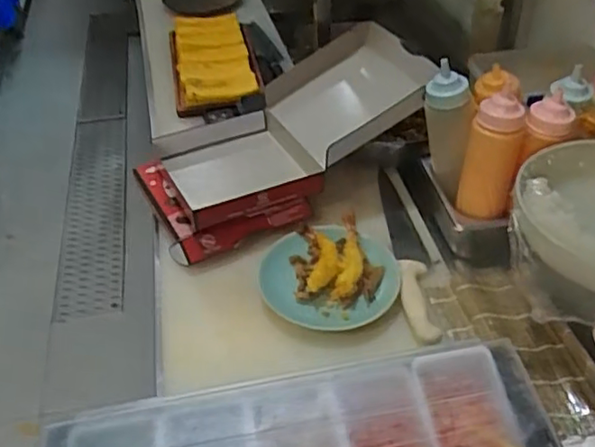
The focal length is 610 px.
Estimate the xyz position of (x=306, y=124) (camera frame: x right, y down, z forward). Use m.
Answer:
(0.016, -0.165, 1.025)

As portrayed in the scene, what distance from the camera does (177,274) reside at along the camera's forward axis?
0.867 meters

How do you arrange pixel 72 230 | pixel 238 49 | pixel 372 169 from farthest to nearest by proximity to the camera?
1. pixel 72 230
2. pixel 238 49
3. pixel 372 169

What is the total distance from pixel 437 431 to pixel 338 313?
23.0 centimetres

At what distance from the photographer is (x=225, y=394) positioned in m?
0.624

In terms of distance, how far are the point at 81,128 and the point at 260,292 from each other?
2.137 metres

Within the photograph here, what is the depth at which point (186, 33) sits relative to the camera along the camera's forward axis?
1.359 meters

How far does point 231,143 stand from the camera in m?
1.030

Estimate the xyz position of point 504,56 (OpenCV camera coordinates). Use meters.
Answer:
(0.349, -0.282, 1.036)

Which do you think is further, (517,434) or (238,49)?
(238,49)

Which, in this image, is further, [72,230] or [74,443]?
[72,230]

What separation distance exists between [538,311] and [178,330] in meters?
0.447

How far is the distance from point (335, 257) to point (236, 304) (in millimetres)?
147

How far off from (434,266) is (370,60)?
0.364 m

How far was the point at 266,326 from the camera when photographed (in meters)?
0.784

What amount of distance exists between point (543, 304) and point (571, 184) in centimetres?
16.6

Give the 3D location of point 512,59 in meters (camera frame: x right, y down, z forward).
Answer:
(0.363, -0.276, 1.036)

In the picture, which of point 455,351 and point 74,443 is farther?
point 455,351

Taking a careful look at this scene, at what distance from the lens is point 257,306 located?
804 millimetres

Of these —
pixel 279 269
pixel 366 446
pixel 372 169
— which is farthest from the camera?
pixel 372 169

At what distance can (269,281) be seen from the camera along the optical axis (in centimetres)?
83.0

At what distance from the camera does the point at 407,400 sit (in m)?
0.613

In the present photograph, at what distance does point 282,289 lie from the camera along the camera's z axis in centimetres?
81.5
